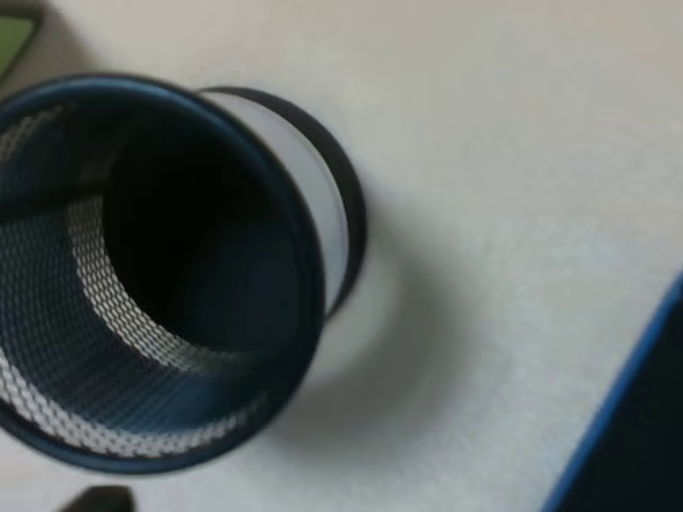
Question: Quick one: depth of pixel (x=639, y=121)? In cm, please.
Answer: approx. 28.2 cm

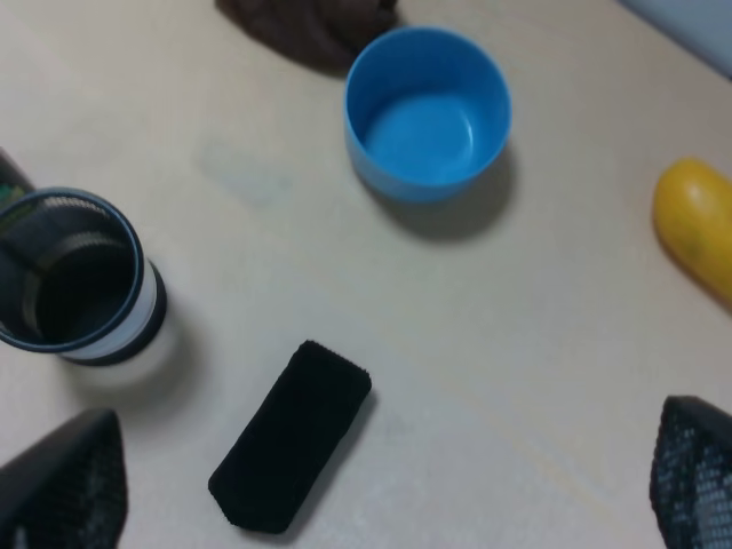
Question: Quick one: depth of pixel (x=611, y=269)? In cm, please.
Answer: approx. 51.4 cm

